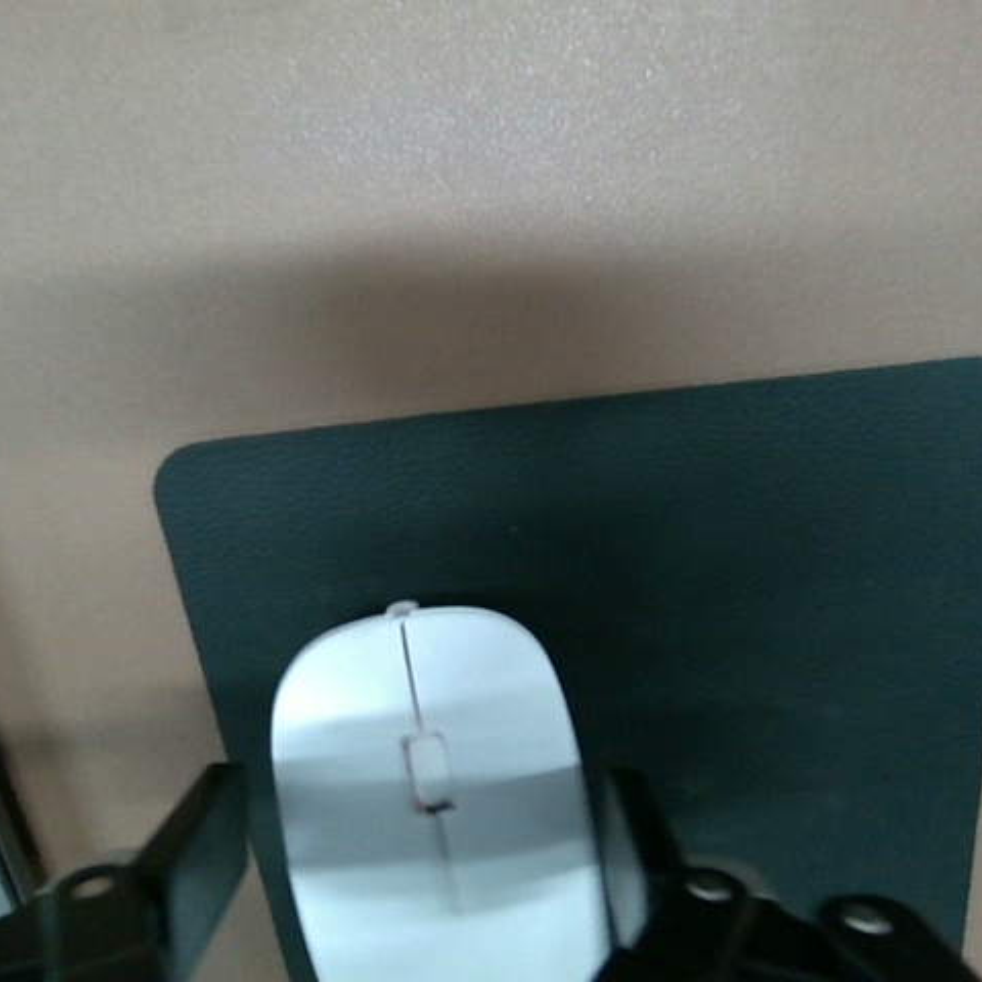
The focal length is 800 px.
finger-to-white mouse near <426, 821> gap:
18 mm.
